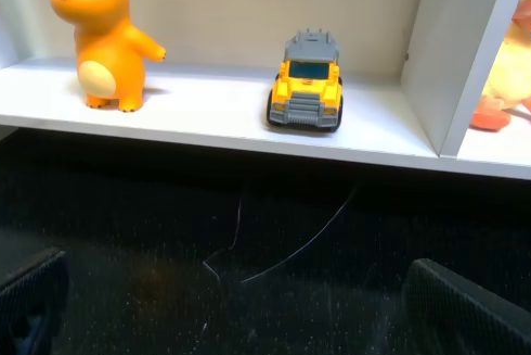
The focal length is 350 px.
[request] Locate the black counter and estimate the distance from the camera (cm).
[reply] x=237, y=231, 33.5 cm
[request] depth from camera for the white shelf near x=204, y=119
[reply] Depth: 33.4 cm.
